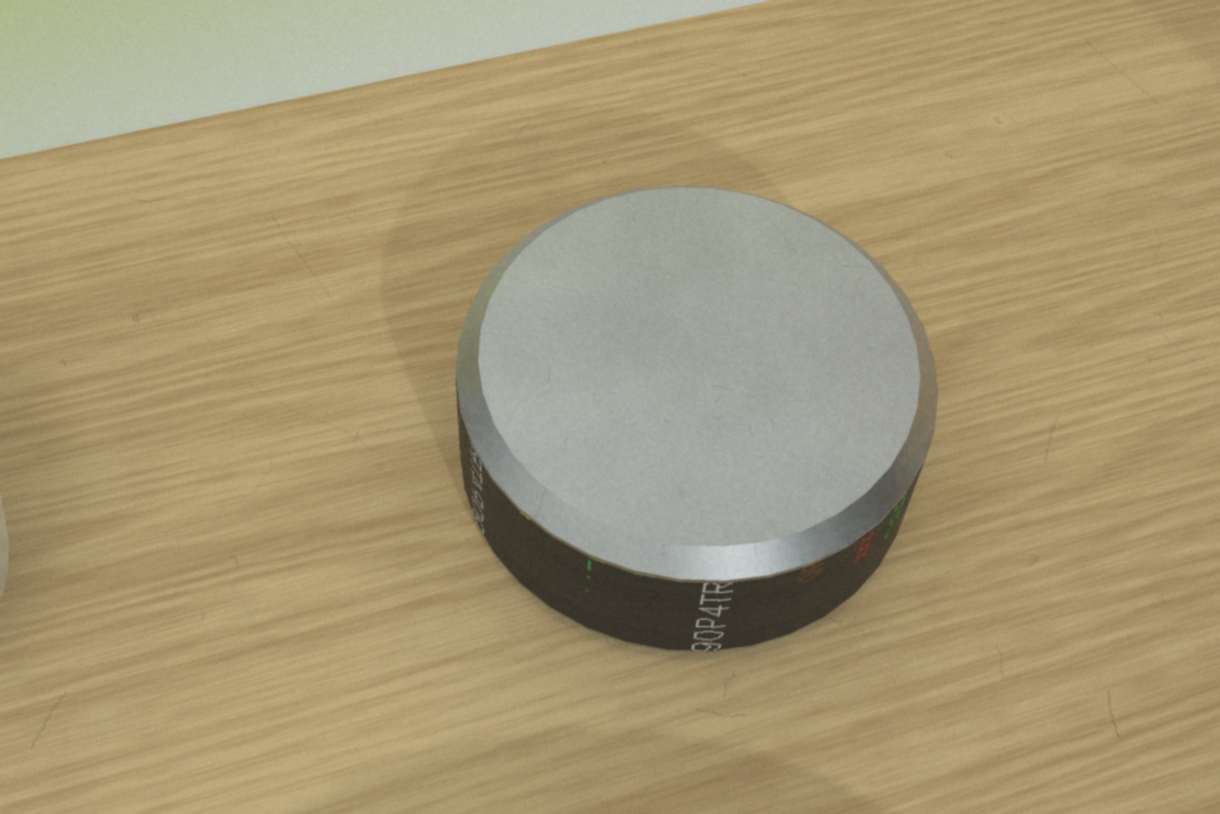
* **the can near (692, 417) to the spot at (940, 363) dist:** 2.9 inches
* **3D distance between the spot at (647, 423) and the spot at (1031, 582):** 3.2 inches
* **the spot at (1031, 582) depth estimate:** 11.9 inches
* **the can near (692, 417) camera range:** 11.0 inches
